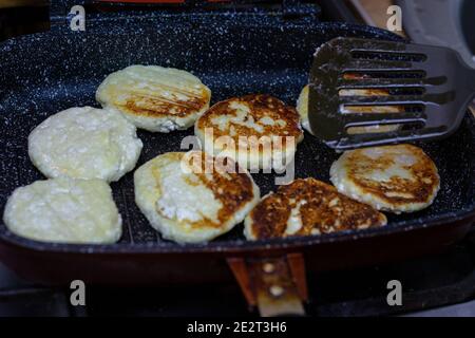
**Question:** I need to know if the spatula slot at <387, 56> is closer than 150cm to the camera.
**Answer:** Yes

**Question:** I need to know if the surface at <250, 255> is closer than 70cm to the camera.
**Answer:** Yes

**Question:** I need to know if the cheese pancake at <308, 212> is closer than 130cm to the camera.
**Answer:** Yes

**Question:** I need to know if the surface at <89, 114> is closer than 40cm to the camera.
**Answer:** No

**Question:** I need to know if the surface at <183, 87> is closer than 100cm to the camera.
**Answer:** Yes

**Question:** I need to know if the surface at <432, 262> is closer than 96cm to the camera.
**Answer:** Yes

